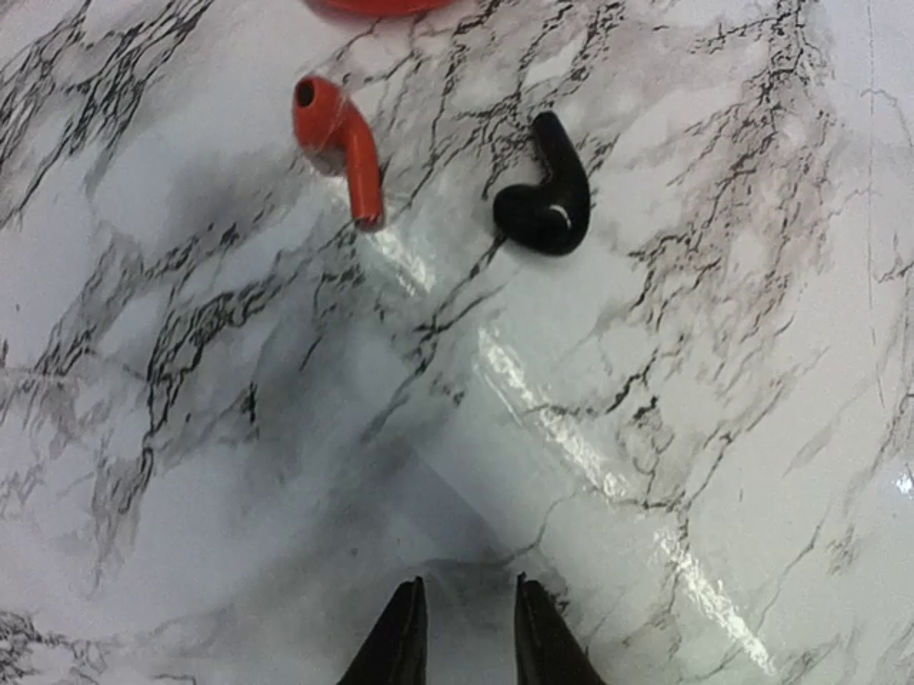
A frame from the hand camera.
Does the red earbud @ (329, 120) lie left or right of the jaws? -> left
What's the approach-axis offset to the red earbud @ (329, 120) from the fingertips? Roughly is fine. -> 29 mm
Where's the black earbud @ (544, 217) relative to the claw, left or right? -> right
